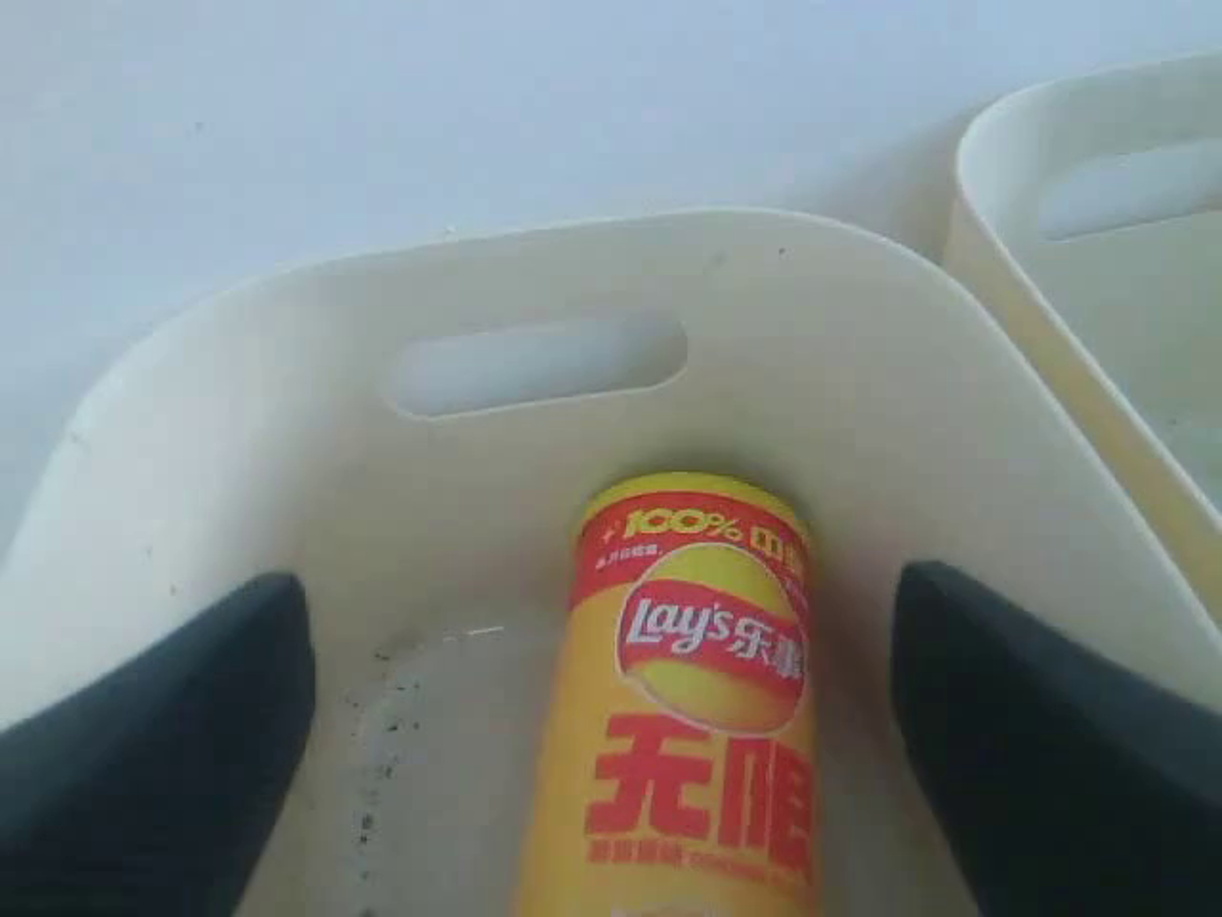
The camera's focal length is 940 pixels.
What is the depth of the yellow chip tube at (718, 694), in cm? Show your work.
Physical size ≈ 5.7 cm
Endpoints: (554, 694), (812, 694)
Size in the image = 812 - 554 = 258 px
Depth = focal length × physical size / size in the image = 940 × 5.7 / 258 = 20.8 cm
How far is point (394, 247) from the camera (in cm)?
21.8
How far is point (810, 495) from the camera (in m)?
0.247
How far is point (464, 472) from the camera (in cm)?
25.4
